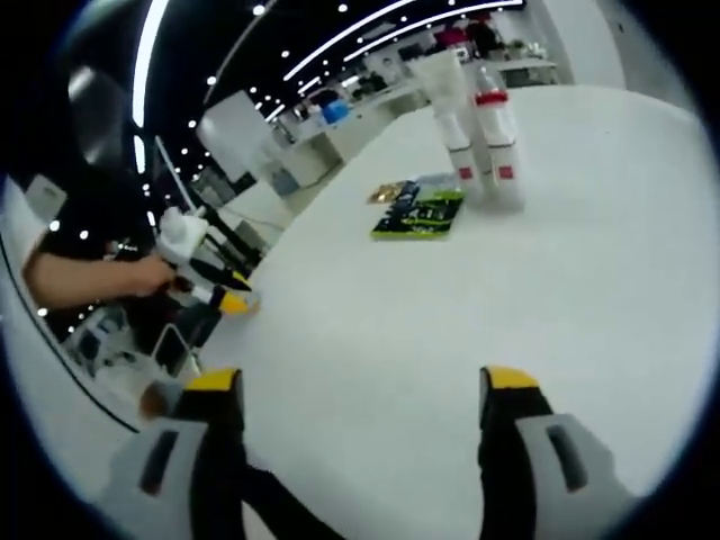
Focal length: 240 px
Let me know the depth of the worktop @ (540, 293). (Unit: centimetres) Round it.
Roughly 15 centimetres.

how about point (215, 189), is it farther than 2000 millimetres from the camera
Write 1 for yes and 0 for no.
1

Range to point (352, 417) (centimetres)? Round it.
Maybe 17 centimetres.

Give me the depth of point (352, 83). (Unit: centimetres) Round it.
It's 433 centimetres away.

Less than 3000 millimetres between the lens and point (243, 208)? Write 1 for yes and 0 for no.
1

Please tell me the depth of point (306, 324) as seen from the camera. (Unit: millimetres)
Estimated at 277 millimetres.

